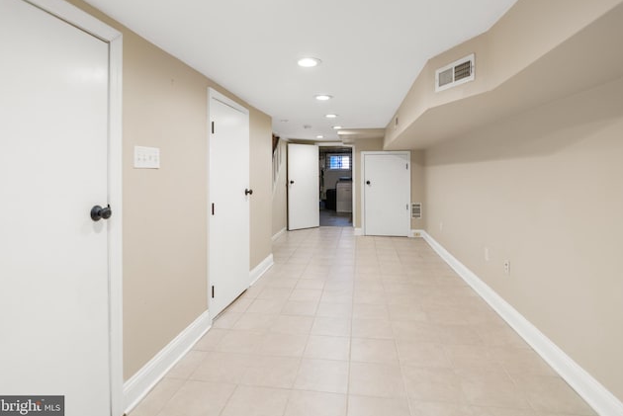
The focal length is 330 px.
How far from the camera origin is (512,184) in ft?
8.72

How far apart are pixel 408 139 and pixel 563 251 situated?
9.48 feet

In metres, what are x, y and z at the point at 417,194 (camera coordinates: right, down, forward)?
(2.11, -0.27, 6.46)

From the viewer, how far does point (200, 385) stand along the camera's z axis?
1934mm

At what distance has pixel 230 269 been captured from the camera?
3.15 m

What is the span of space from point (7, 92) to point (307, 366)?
203cm

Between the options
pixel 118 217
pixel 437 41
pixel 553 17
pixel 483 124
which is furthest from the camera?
pixel 483 124

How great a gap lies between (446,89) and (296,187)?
5.17 metres

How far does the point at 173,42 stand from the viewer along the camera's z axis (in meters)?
2.01

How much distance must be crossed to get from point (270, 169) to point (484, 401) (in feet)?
11.6

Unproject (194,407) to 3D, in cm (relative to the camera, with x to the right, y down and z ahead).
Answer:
(-63, 107, 175)

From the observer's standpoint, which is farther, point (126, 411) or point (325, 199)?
point (325, 199)

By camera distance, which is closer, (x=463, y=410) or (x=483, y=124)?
(x=463, y=410)

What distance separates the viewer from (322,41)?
2.04m

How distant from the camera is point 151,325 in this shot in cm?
197

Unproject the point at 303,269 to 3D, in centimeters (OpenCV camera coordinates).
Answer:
(-11, 82, 438)

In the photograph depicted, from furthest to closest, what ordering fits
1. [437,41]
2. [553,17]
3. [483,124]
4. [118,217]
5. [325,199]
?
[325,199], [483,124], [437,41], [118,217], [553,17]

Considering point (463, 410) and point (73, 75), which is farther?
point (463, 410)

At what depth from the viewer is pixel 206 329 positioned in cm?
263

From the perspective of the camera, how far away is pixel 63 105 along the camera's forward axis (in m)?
1.36

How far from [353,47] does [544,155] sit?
1.48 m

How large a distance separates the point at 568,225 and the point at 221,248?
8.44 feet

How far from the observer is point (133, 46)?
1.81 metres
